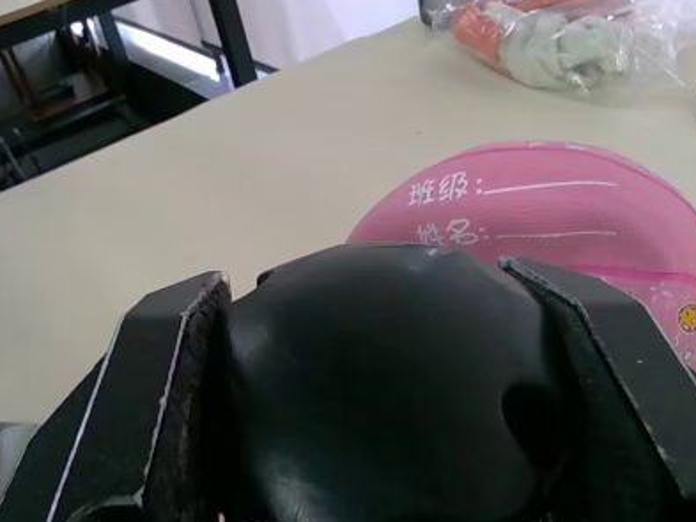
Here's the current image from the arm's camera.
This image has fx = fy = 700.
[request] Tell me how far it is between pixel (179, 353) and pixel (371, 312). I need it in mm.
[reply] approximately 20 millimeters
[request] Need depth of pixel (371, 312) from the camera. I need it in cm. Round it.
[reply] approximately 7 centimeters
